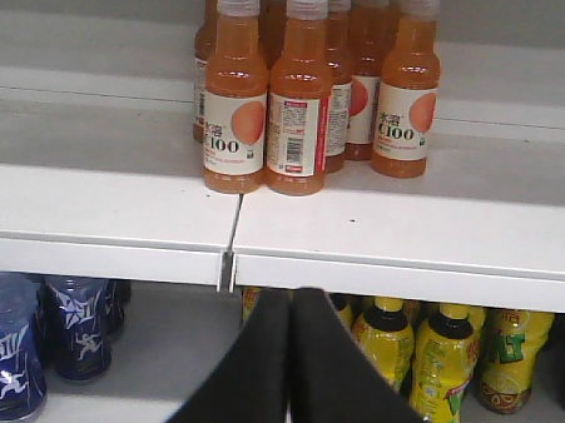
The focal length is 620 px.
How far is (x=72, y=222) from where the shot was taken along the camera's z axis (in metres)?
0.568

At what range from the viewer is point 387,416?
0.076 m

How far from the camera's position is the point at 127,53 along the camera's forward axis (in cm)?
80.9

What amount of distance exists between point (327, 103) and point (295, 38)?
71mm

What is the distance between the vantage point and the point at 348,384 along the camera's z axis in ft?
0.273

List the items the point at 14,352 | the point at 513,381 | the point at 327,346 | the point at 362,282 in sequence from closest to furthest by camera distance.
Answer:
1. the point at 327,346
2. the point at 362,282
3. the point at 14,352
4. the point at 513,381

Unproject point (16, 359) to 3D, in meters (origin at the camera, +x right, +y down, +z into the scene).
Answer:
(-0.291, 0.162, 0.697)

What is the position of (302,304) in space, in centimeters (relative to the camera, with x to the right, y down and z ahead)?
(0.3, 1.6, 10.8)

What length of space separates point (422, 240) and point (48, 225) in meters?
0.339

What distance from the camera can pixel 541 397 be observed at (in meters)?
0.820

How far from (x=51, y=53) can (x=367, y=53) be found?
41.9 cm

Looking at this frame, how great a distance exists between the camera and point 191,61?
81.2 cm

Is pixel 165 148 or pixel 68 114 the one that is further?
pixel 68 114

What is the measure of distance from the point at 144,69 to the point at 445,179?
41.4cm

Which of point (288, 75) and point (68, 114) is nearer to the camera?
point (288, 75)

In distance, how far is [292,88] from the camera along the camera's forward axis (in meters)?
0.589

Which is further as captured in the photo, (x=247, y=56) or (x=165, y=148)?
(x=165, y=148)

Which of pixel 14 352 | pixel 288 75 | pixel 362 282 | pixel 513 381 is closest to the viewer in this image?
pixel 362 282

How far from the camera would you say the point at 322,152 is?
63.2 centimetres

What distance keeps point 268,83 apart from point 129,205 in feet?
0.591

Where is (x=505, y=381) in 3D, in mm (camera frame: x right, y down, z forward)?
(270, 206, 766)

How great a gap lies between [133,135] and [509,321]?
497mm

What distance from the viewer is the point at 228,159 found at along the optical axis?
61.8 centimetres
